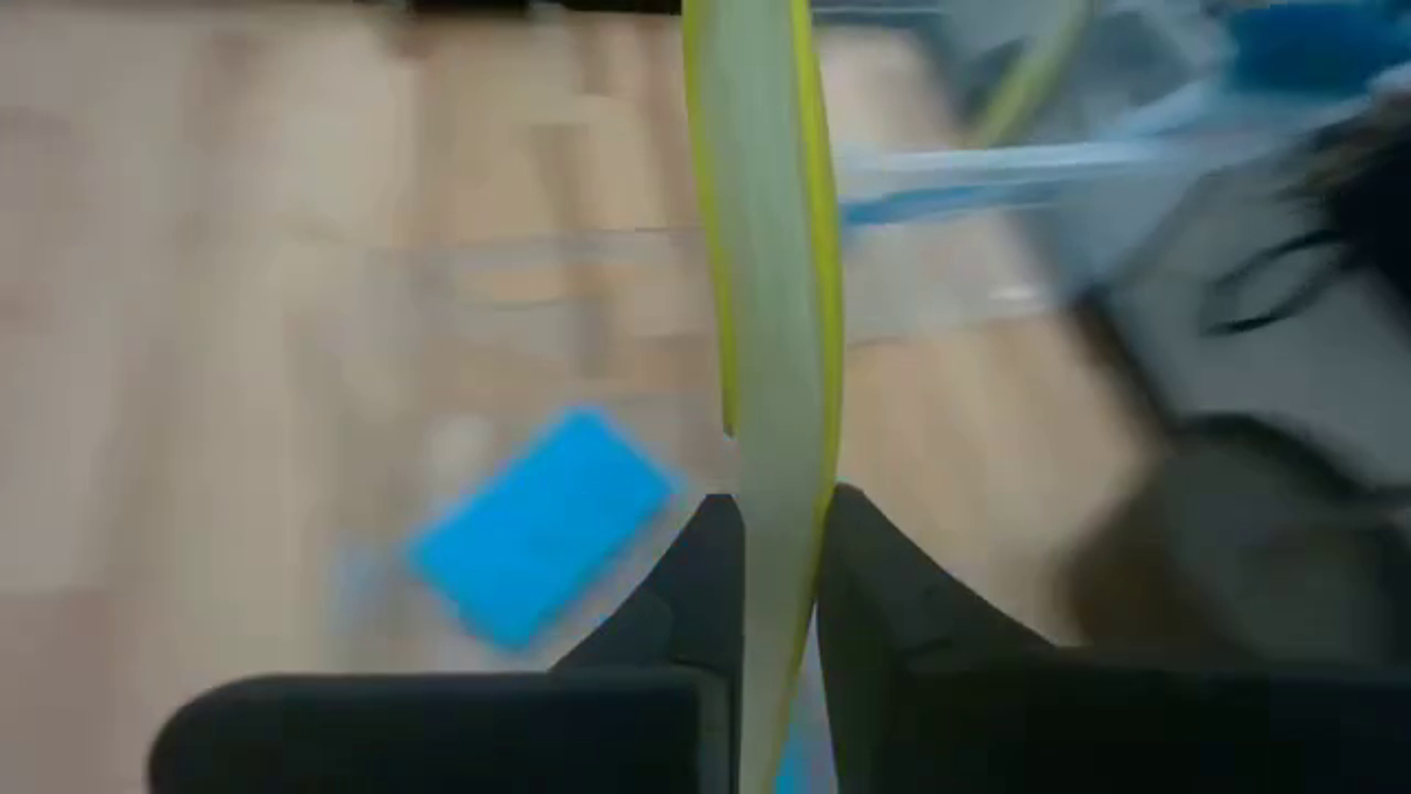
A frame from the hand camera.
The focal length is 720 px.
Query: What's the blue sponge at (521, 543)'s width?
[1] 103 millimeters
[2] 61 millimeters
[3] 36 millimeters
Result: 2
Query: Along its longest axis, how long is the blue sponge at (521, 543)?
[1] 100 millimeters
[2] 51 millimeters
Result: 1
